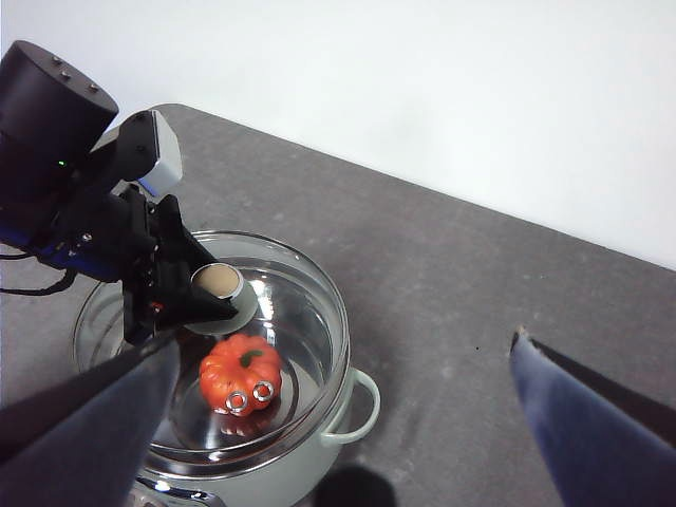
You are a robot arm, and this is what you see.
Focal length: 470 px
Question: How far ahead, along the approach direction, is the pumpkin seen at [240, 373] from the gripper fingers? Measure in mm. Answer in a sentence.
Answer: In the pointing direction, the distance still to close between the jaws and the pumpkin seen at [240, 373] is 263 millimeters.

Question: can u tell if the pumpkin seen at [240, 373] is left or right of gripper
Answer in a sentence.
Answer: The lateral correction needed for the pumpkin seen at [240, 373] is to the left.

